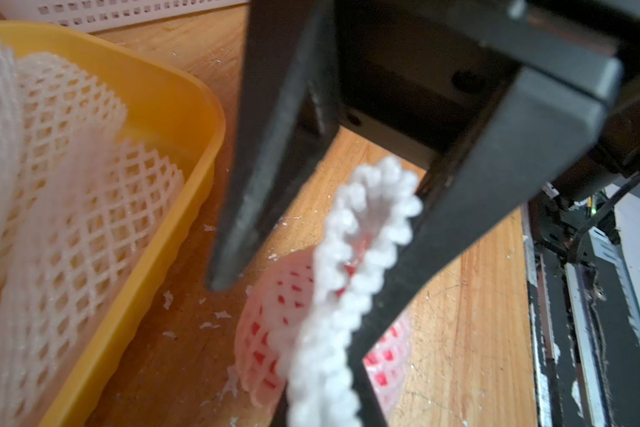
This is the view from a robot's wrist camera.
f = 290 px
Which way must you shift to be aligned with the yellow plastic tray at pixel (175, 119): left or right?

Left

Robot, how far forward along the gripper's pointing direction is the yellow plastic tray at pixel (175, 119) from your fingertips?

160 millimeters

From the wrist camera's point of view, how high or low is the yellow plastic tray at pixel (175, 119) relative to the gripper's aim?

42 millimeters up

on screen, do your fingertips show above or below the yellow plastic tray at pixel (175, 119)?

Below

